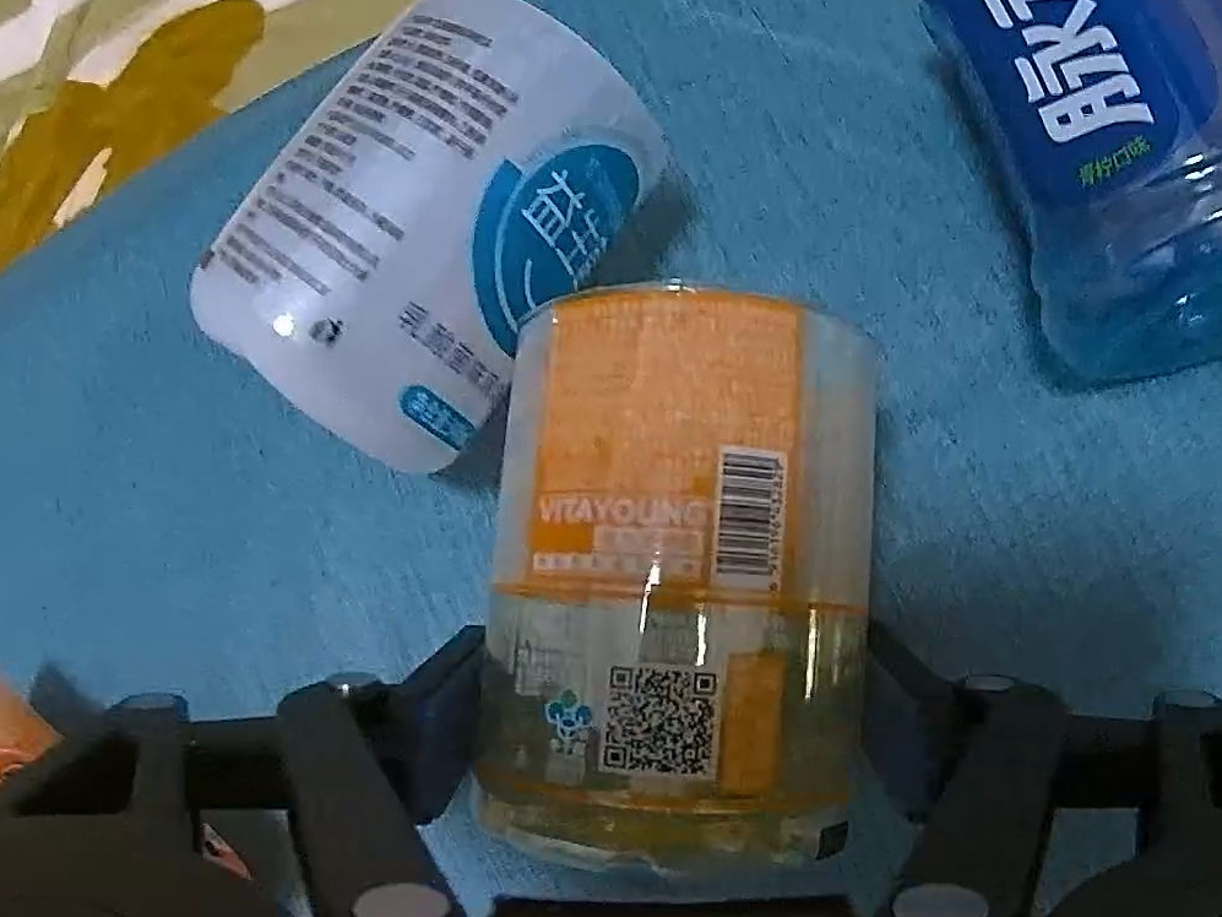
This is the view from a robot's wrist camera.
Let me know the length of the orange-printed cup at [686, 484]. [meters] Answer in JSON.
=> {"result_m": 0.077}
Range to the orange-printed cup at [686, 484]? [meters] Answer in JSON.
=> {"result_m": 0.117}
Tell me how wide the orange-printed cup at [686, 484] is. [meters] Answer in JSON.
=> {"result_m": 0.052}
